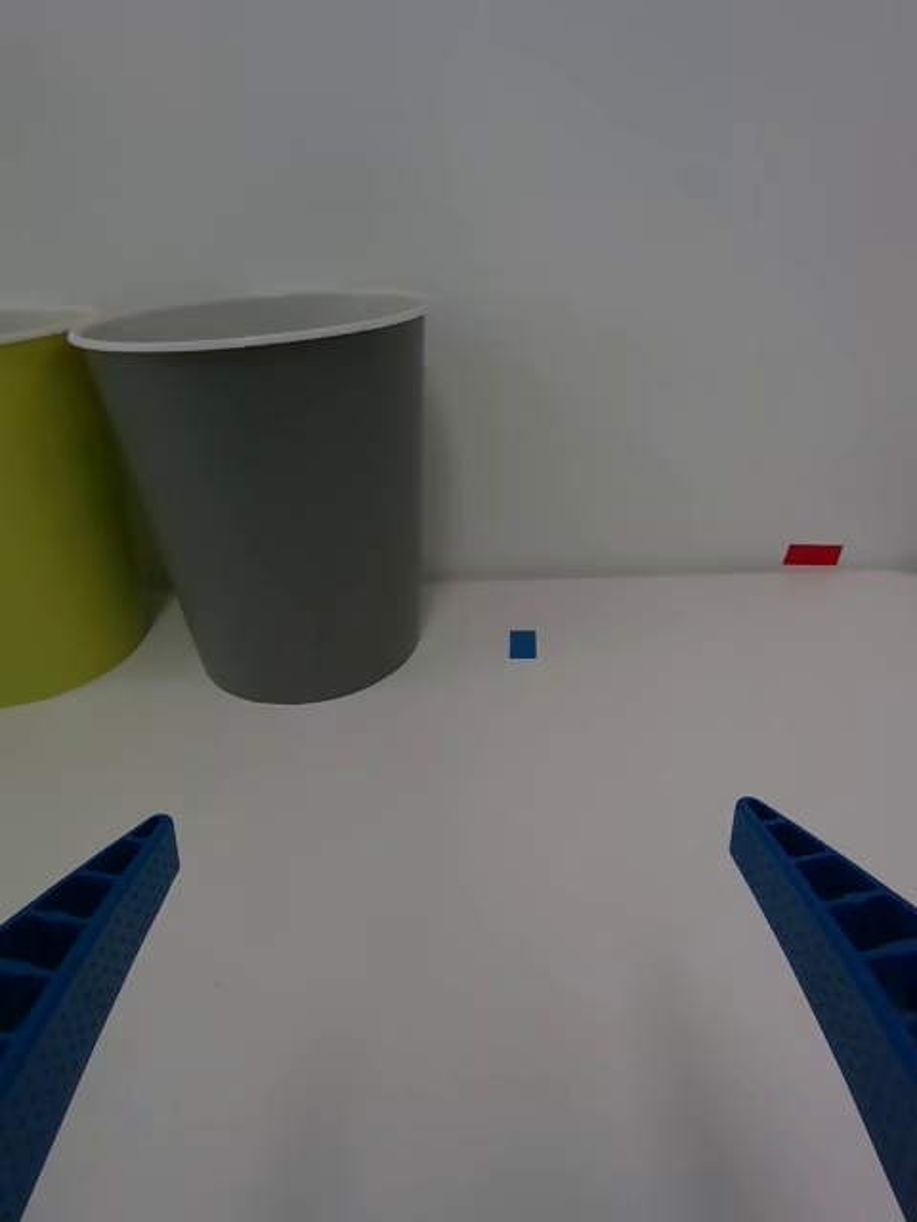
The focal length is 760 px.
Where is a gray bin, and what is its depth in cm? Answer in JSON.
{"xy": [281, 482], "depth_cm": 40.5}
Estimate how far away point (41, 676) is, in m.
0.503
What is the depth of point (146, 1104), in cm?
27.4
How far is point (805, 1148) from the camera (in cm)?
25.1
